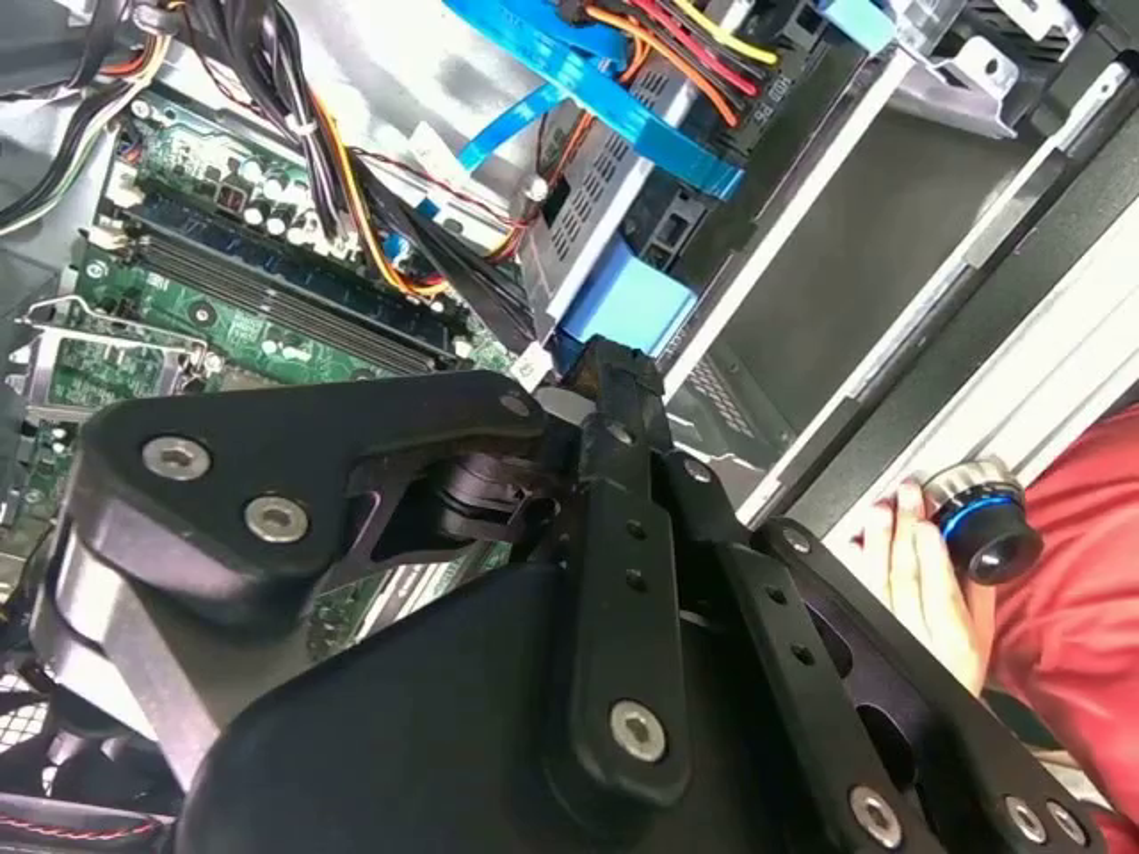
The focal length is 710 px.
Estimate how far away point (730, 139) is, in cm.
16.6
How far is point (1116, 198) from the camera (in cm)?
16.9
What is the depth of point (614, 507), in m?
0.094
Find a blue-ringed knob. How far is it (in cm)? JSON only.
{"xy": [981, 520], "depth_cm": 42.2}
